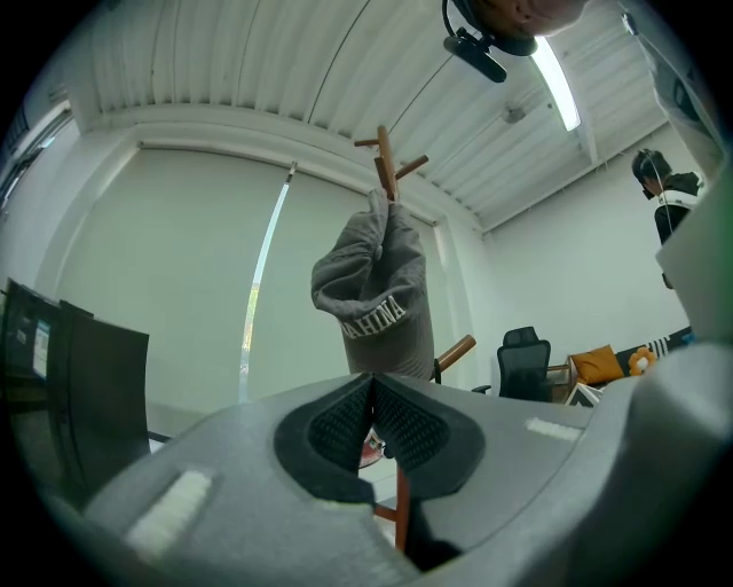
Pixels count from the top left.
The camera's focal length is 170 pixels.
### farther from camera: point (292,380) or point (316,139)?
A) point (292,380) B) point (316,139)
B)

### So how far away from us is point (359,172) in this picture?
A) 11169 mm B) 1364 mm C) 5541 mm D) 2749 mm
B)

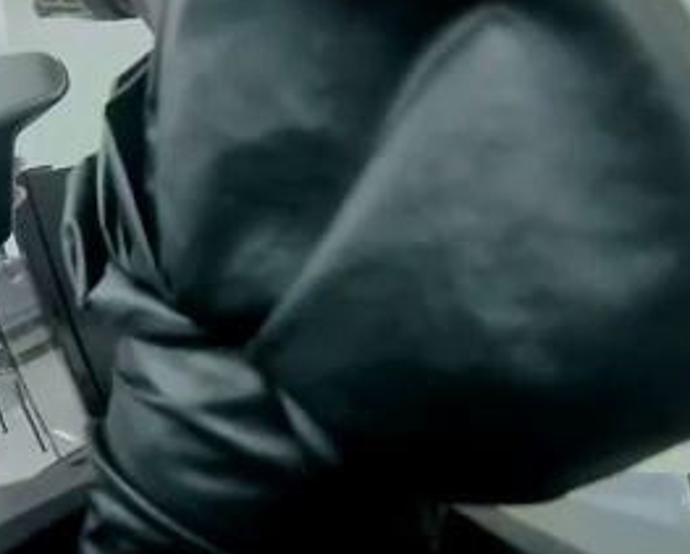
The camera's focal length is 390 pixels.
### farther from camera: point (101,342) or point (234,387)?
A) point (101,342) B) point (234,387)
A)

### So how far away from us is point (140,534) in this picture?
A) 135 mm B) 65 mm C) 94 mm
B)

